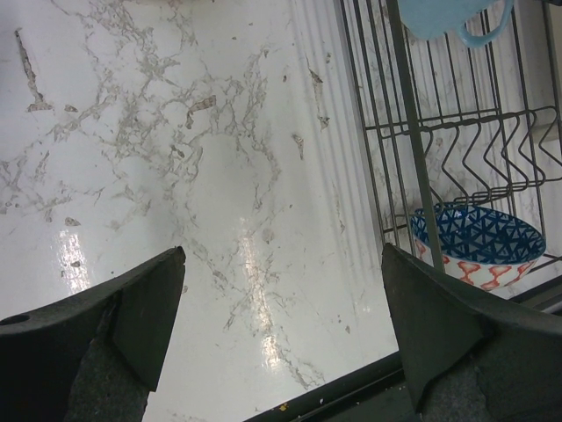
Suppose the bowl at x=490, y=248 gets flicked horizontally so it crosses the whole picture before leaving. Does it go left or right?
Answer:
left
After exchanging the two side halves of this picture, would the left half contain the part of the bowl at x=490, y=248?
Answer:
yes
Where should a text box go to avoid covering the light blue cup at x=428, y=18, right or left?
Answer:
left
